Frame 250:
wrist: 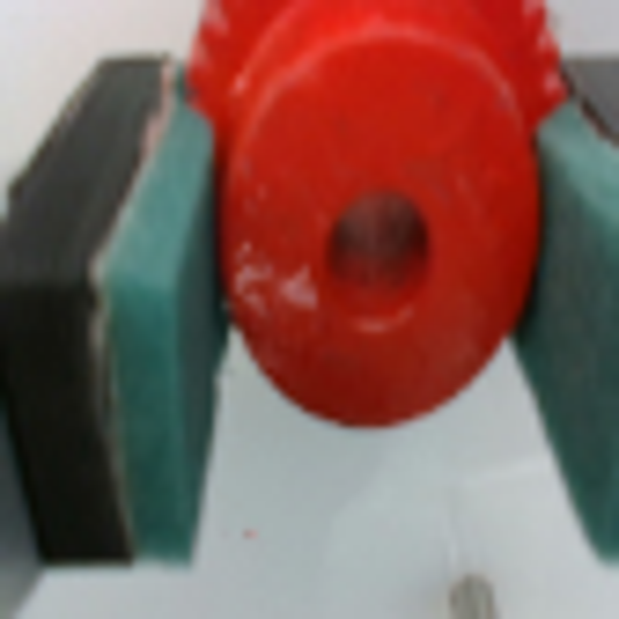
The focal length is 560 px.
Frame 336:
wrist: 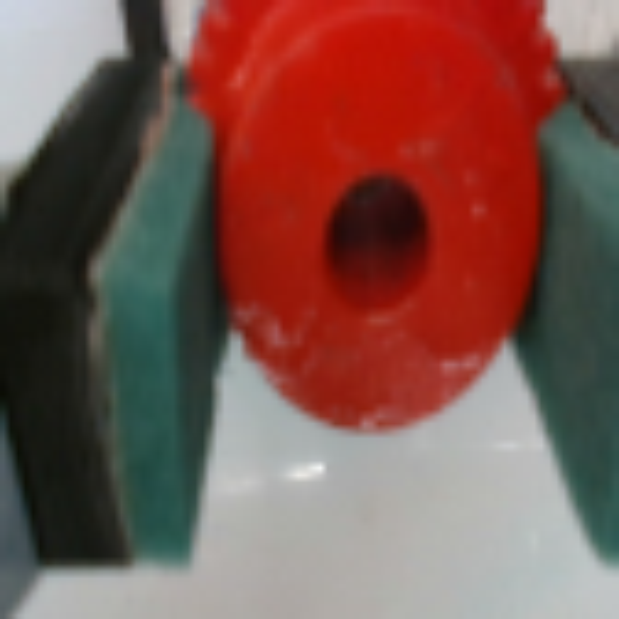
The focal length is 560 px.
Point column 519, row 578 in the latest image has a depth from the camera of forty centimetres.
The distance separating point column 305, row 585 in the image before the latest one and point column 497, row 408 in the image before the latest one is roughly seventeen centimetres.
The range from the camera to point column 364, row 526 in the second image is thirty-seven centimetres.
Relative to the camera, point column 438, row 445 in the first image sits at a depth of thirty-one centimetres.
